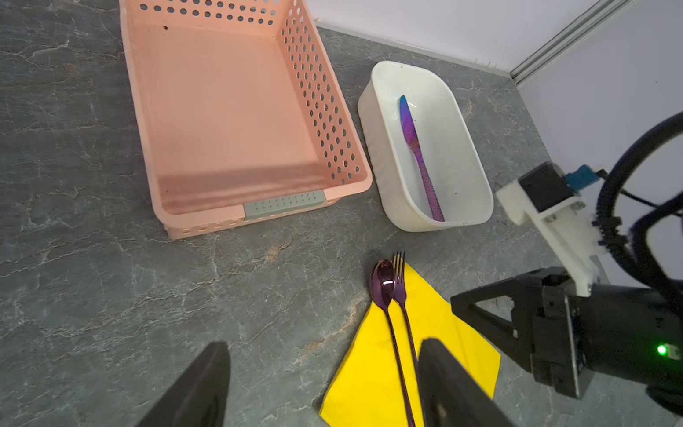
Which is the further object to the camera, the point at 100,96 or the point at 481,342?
the point at 481,342

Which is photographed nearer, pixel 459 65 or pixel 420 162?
pixel 420 162

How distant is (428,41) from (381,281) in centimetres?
53.8

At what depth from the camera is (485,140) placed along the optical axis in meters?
0.62

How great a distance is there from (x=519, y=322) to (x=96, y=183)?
0.39 meters

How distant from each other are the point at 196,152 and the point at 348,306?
0.790 ft

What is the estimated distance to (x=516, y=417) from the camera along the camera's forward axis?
421 mm

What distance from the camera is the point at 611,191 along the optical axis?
214mm

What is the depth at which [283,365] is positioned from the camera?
11.90 inches

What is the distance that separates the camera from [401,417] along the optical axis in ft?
1.12

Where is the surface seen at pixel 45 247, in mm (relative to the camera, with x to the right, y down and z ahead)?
(-253, 27, 237)

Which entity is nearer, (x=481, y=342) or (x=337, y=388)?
(x=337, y=388)

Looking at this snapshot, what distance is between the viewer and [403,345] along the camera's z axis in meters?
0.37

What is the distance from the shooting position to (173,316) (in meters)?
0.27

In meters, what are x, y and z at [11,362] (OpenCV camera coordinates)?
(-0.246, 0.104, 0.211)

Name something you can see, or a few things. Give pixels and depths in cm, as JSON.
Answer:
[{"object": "knife", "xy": [417, 149], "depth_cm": 48.6}, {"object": "white tub", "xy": [382, 186], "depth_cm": 41.8}, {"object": "pink perforated basket", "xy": [312, 81], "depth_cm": 37.8}]

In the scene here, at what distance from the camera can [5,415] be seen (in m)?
0.20

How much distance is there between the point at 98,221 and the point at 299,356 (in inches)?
9.01
